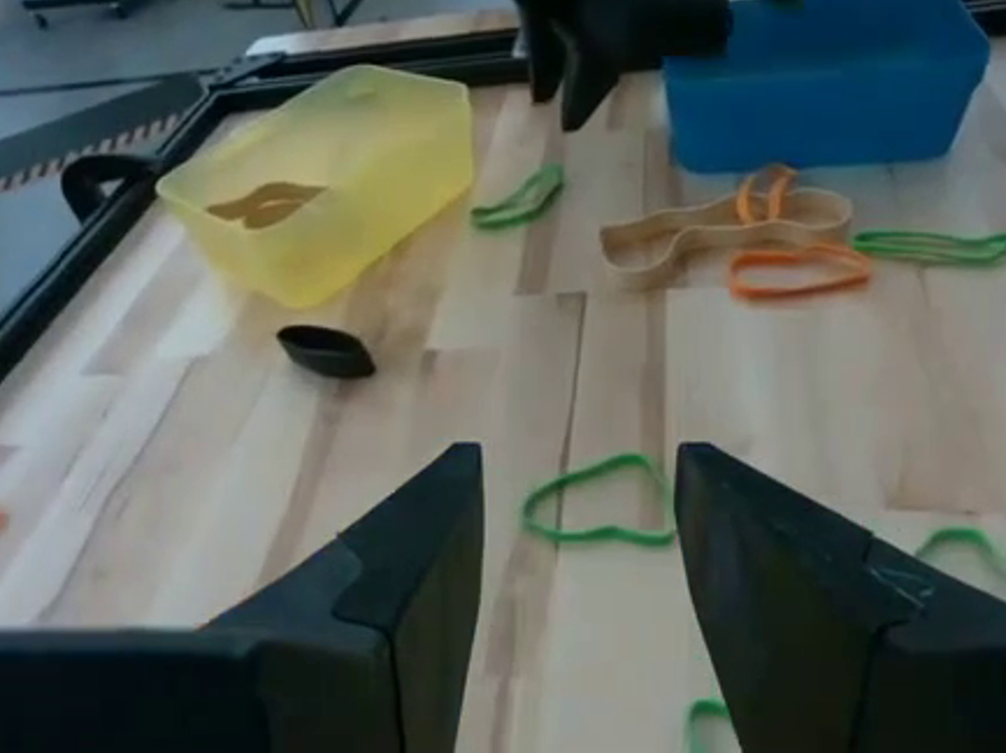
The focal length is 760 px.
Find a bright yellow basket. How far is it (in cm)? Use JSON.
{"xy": [345, 198], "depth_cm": 45.3}
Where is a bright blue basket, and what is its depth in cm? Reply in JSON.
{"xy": [844, 77], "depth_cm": 44.3}
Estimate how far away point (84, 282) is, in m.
0.535
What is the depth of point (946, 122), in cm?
45.2
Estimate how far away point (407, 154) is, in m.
0.479
